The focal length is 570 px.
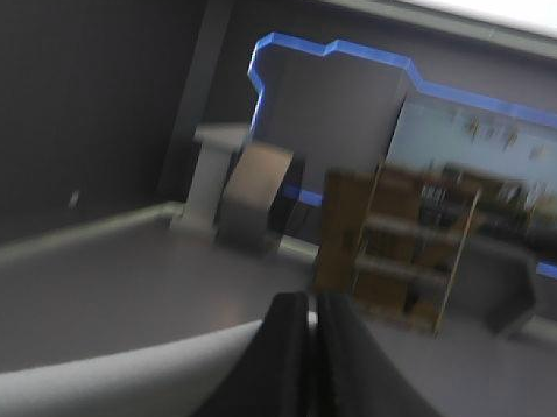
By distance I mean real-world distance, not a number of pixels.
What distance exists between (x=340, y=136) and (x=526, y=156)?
1.713 metres

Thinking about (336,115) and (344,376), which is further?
(336,115)

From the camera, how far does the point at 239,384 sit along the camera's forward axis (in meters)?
0.085

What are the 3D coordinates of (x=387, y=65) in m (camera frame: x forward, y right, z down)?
(5.473, 1.052, -1.380)

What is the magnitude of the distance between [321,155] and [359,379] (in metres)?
5.549

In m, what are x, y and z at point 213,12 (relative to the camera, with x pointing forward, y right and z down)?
(6.053, -0.683, -2.079)

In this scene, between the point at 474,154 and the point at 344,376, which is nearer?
the point at 344,376

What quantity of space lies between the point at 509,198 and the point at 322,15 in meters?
2.547

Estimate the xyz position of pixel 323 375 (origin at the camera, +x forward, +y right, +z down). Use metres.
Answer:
(0.100, 0.008, 0.028)

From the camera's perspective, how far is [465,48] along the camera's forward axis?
5.396 metres

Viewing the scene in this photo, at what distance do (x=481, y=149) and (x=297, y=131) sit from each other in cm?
175.3

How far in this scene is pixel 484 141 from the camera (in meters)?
5.263

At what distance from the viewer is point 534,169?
203.70 inches

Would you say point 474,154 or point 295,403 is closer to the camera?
point 295,403

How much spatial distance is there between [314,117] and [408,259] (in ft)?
6.164

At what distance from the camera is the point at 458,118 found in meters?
5.318

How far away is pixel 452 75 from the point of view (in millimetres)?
5411

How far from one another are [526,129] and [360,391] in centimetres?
565.0

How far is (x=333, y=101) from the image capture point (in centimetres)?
557.6

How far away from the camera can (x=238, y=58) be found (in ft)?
19.516

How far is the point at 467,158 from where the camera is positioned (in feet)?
17.354
